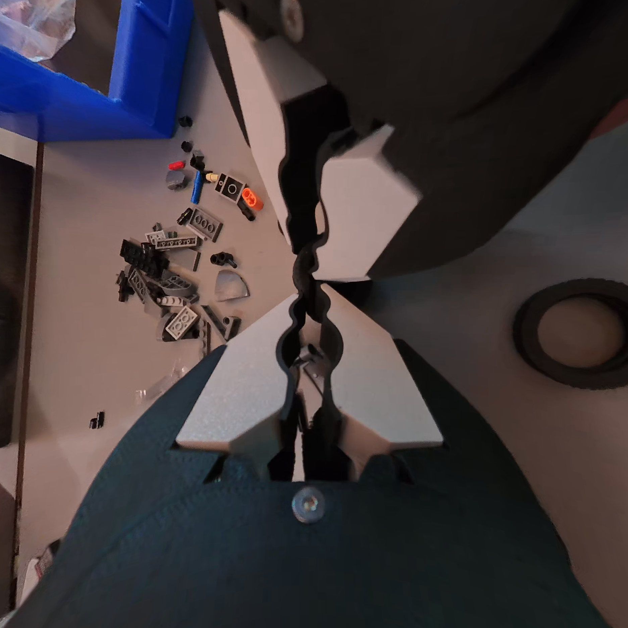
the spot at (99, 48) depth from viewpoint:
20 cm
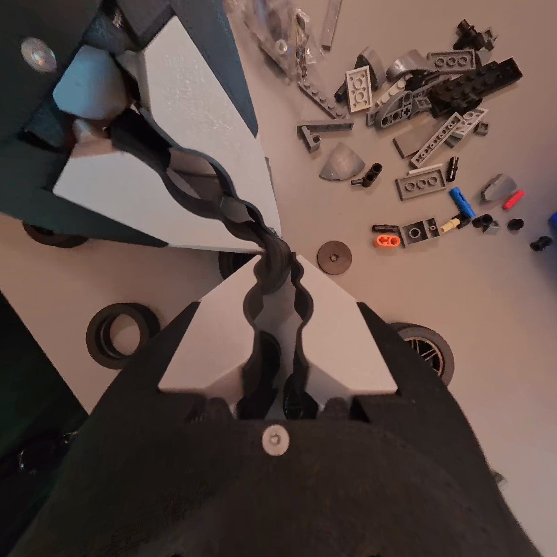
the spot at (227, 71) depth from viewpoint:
8 cm
